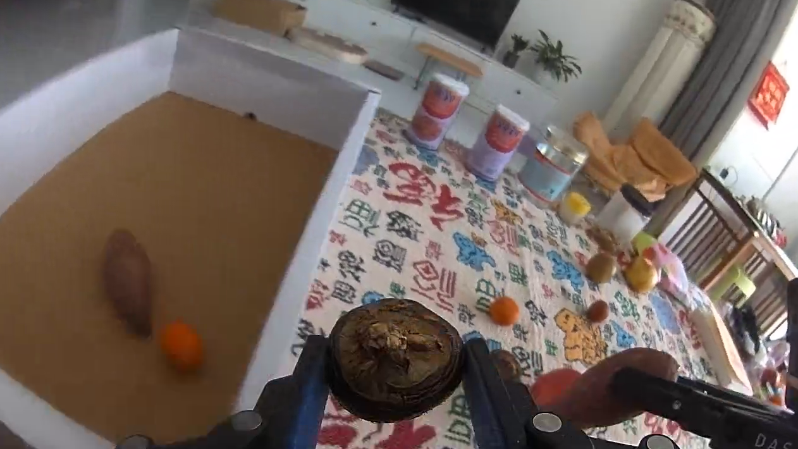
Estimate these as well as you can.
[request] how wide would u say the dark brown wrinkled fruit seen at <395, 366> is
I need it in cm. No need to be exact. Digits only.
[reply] 4
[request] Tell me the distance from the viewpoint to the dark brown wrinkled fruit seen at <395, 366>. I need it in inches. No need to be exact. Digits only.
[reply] 4
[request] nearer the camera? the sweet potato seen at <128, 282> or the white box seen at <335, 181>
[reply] sweet potato
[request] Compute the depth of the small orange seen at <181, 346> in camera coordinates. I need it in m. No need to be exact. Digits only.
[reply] 0.21
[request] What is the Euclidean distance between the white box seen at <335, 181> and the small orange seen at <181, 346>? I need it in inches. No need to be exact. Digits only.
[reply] 6
